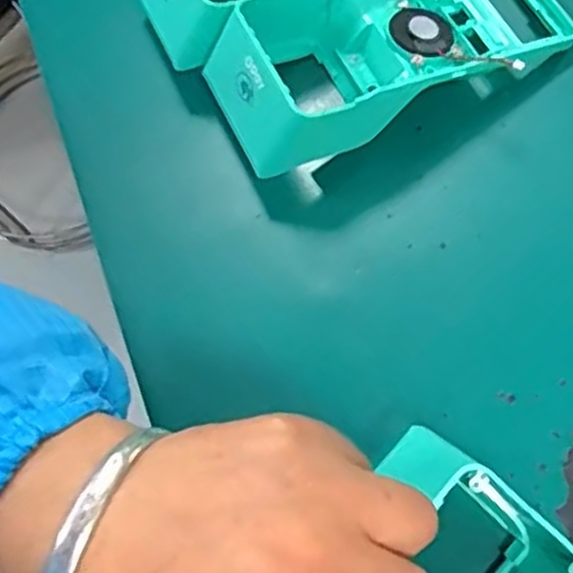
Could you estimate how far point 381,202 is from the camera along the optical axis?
1.250 ft

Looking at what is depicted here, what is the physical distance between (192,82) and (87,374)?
20.0 centimetres

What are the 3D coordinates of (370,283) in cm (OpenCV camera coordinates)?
(4.1, -0.2, 36.9)

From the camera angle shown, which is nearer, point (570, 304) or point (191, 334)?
point (570, 304)

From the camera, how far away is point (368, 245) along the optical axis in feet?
1.23

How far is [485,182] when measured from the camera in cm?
37.3

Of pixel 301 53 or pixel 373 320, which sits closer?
pixel 373 320

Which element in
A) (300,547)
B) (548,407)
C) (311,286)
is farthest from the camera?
(311,286)

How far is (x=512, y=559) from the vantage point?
31.0cm

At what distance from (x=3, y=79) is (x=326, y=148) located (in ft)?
3.65

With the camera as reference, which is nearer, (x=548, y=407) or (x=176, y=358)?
(x=548, y=407)

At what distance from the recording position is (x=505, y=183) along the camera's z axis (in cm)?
37.1

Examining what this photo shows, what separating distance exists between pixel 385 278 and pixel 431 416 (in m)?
0.07

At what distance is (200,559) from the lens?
223mm

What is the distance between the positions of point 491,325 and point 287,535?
0.17 meters

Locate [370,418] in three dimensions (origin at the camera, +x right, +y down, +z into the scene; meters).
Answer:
(0.038, 0.059, 0.344)

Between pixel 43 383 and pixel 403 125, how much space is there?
222 millimetres

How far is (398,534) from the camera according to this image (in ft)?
0.80

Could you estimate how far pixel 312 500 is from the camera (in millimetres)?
231

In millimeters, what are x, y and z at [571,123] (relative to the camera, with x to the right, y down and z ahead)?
(149, -85, 376)

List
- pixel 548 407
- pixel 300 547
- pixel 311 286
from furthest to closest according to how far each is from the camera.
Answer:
pixel 311 286, pixel 548 407, pixel 300 547

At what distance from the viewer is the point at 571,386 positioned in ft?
1.09

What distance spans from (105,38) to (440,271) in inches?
9.23
